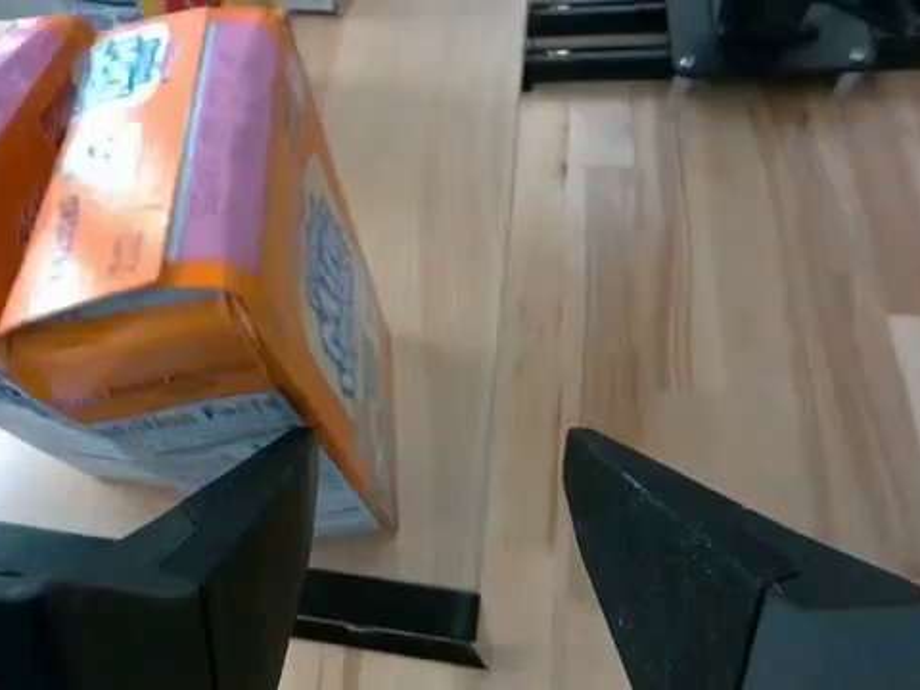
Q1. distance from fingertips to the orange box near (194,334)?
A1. About 0.049 m.

